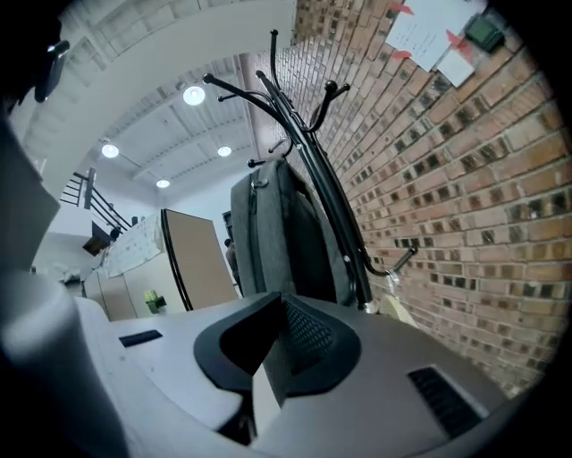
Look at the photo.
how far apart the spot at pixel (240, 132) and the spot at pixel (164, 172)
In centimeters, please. 342.7 centimeters
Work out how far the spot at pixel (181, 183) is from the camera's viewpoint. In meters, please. 4.674 meters
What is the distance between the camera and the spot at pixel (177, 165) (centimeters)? 419.1 centimeters
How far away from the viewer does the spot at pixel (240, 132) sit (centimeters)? 412.5 centimeters
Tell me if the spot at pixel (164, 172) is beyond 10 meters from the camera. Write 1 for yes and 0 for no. 0
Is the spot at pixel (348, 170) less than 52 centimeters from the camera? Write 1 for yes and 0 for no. 0
